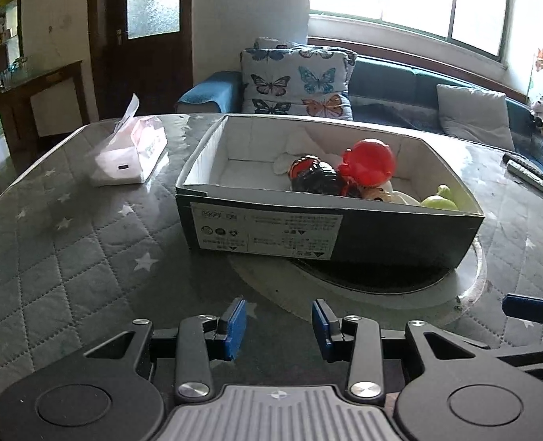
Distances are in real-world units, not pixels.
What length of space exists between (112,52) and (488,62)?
11.044 feet

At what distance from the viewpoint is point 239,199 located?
8.75 inches

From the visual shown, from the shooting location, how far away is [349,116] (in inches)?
59.31

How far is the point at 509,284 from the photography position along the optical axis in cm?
24.3

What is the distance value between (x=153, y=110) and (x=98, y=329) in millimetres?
2362

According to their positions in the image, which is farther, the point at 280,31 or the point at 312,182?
the point at 280,31

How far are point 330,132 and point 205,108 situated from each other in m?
0.960

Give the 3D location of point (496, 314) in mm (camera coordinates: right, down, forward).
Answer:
(216, 87, 213)

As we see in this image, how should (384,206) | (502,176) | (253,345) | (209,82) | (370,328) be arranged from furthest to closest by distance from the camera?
(209,82)
(502,176)
(384,206)
(253,345)
(370,328)

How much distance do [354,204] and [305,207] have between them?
0.039 metres

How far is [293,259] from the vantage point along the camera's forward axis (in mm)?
273

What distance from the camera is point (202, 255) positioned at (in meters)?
0.271

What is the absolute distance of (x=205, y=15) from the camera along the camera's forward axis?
1583mm

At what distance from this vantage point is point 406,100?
1710 millimetres

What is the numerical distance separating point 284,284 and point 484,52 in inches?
126.94

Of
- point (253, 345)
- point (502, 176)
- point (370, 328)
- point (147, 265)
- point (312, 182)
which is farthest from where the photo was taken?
point (502, 176)

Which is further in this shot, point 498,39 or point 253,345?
point 498,39

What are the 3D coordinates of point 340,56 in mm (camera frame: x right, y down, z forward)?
(377, -921, 1444)

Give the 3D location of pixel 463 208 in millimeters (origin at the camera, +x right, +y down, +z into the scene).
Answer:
(198, -14, 261)

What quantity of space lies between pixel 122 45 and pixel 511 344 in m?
2.716

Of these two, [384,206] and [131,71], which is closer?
[384,206]

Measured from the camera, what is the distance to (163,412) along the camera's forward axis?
5.0 cm

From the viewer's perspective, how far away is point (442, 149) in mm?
534
